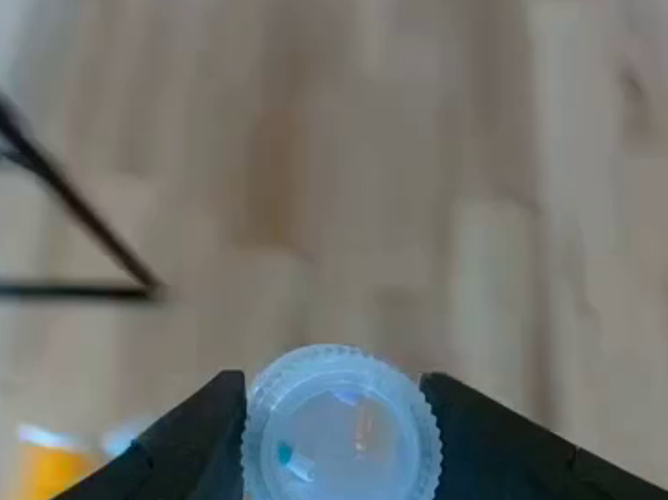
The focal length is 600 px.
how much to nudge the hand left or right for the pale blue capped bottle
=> Left 0.2 cm
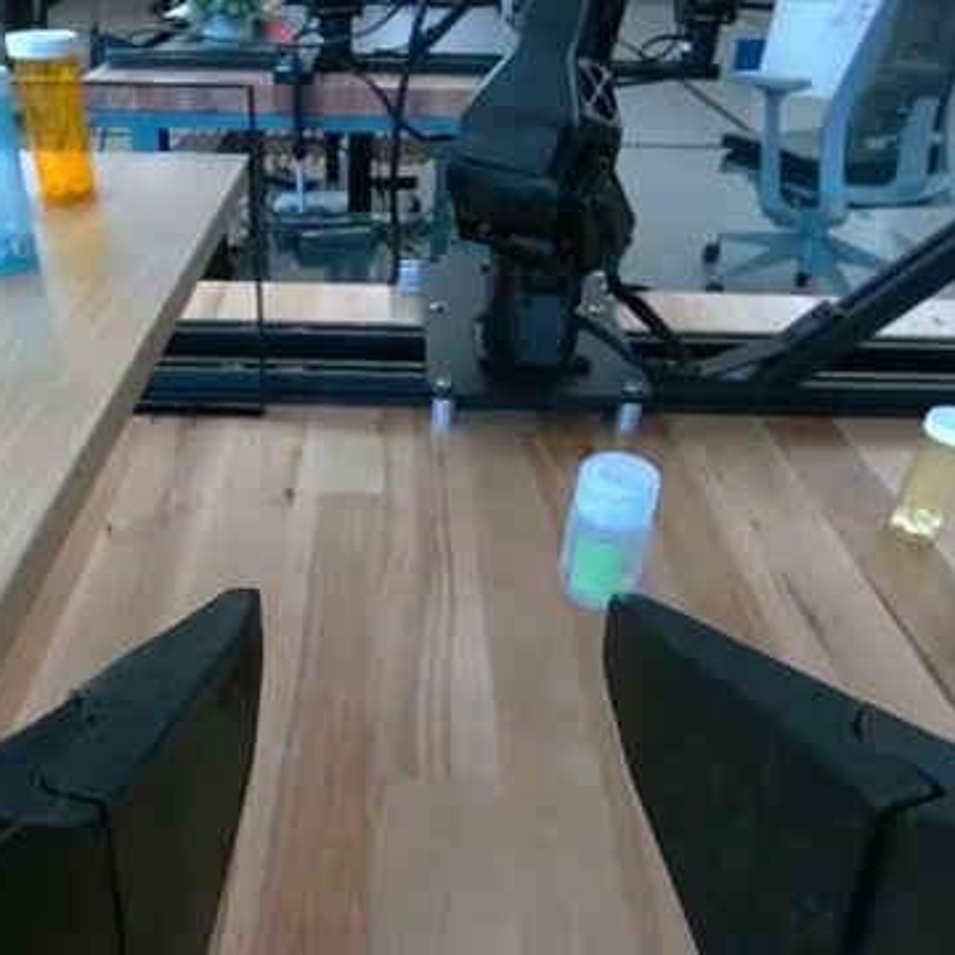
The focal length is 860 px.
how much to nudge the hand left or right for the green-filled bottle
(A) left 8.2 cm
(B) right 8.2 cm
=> B
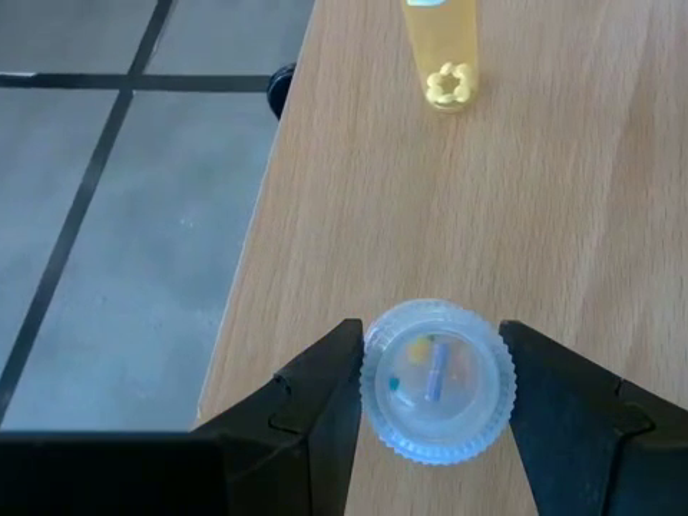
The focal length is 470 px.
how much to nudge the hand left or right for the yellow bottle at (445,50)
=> Right 0.6 cm
